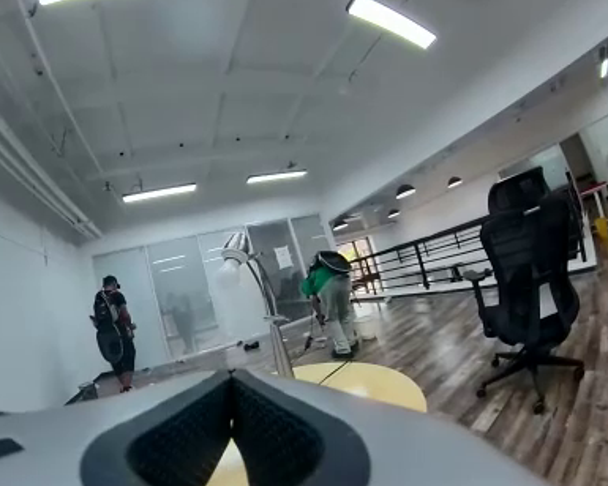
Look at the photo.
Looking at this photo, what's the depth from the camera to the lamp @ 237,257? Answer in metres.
0.480 metres.
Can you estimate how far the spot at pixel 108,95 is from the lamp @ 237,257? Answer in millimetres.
3354 millimetres.
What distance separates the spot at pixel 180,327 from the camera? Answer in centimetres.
395.1 centimetres.
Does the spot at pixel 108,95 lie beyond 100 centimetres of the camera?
Yes.
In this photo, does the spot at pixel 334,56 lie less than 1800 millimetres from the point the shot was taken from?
No.
